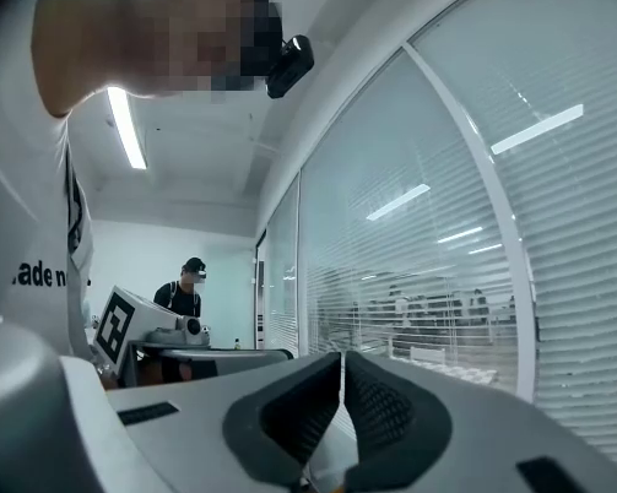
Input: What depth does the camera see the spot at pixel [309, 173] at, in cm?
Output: It's about 120.5 cm away.
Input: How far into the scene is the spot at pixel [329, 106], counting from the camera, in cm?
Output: About 109.3 cm from the camera.
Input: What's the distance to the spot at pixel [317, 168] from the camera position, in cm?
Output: It's 110.8 cm away.
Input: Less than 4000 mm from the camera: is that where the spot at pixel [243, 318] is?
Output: Yes
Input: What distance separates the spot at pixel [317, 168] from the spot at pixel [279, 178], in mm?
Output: My estimate is 982 mm.
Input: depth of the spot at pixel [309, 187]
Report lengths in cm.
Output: It's roughly 116.5 cm from the lens.
